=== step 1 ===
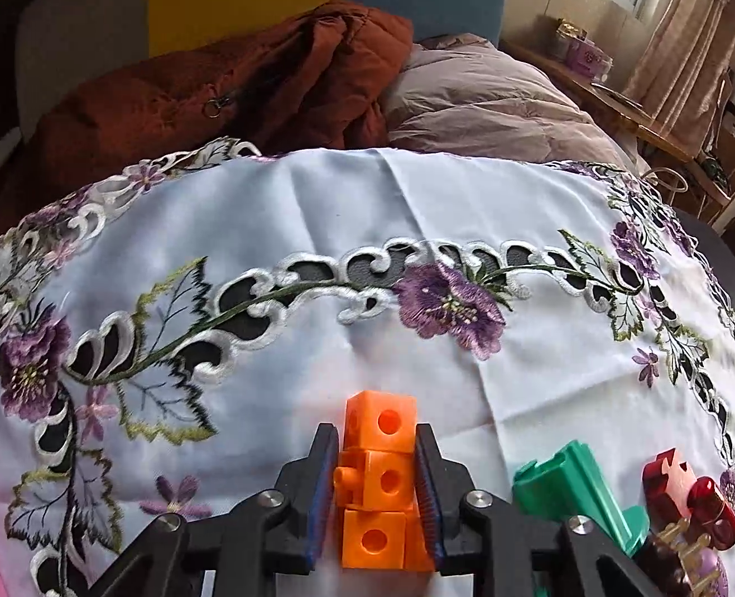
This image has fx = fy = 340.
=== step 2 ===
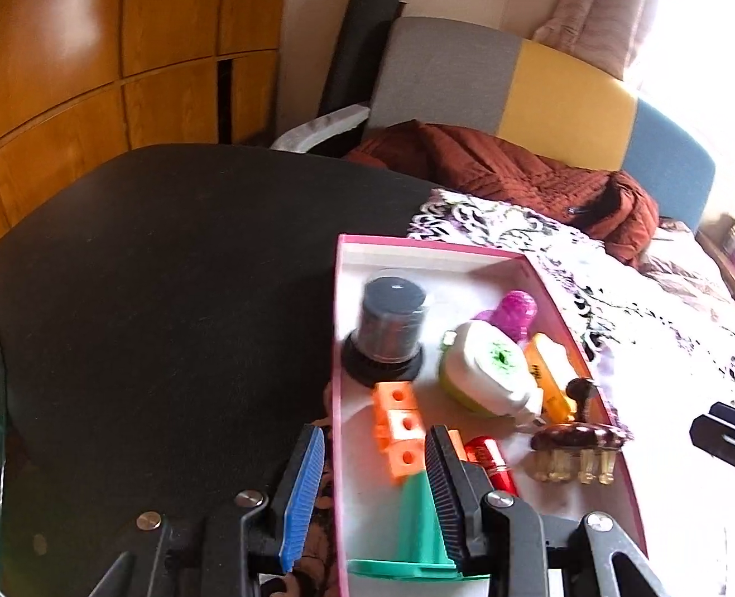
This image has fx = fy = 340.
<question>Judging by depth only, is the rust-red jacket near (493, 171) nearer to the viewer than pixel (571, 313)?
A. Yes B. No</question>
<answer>B. No</answer>
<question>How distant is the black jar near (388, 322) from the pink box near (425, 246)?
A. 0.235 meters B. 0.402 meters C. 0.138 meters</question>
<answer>C. 0.138 meters</answer>
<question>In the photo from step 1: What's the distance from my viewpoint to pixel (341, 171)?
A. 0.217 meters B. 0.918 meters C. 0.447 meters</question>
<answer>A. 0.217 meters</answer>
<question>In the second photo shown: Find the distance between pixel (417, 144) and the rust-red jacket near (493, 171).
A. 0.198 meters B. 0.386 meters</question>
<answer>A. 0.198 meters</answer>
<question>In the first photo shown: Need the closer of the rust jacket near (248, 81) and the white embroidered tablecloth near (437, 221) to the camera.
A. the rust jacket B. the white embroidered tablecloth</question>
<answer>B. the white embroidered tablecloth</answer>
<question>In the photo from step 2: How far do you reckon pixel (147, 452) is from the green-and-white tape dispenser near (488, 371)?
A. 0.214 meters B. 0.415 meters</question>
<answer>A. 0.214 meters</answer>
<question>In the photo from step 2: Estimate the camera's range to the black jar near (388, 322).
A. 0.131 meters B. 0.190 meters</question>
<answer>B. 0.190 meters</answer>
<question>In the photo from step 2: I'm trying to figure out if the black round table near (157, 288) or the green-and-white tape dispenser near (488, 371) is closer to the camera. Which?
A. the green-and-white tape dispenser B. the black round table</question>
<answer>A. the green-and-white tape dispenser</answer>
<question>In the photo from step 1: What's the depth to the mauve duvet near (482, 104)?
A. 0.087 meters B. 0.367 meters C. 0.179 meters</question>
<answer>B. 0.367 meters</answer>
